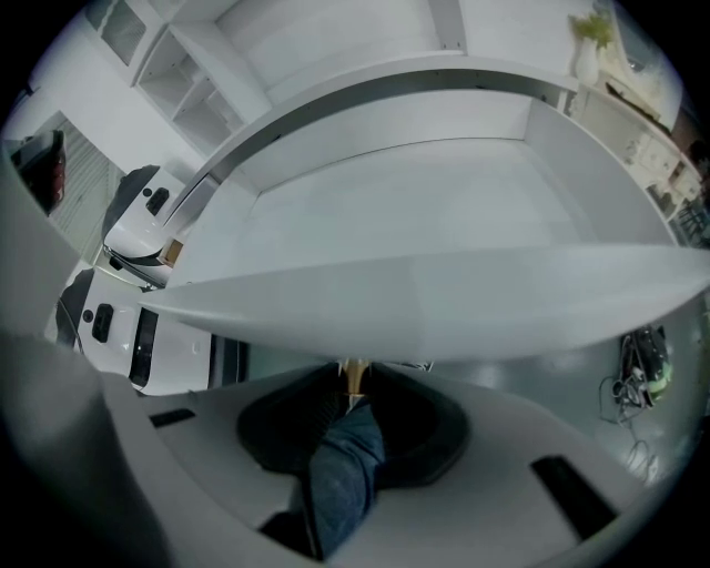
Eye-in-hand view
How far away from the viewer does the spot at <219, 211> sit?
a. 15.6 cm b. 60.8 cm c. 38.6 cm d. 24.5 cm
d. 24.5 cm
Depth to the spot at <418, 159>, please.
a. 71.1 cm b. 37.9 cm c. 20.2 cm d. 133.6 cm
c. 20.2 cm
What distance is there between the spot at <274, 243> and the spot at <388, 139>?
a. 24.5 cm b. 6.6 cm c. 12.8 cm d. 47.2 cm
a. 24.5 cm
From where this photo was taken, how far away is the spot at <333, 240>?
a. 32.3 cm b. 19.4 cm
b. 19.4 cm
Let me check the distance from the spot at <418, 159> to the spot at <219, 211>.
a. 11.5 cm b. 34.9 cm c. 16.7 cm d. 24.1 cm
b. 34.9 cm
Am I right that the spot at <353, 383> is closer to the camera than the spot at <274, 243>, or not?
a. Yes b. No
a. Yes
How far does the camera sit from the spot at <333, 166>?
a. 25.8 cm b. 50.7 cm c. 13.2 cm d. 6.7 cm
a. 25.8 cm
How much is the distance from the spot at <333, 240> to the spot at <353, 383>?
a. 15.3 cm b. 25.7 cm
a. 15.3 cm
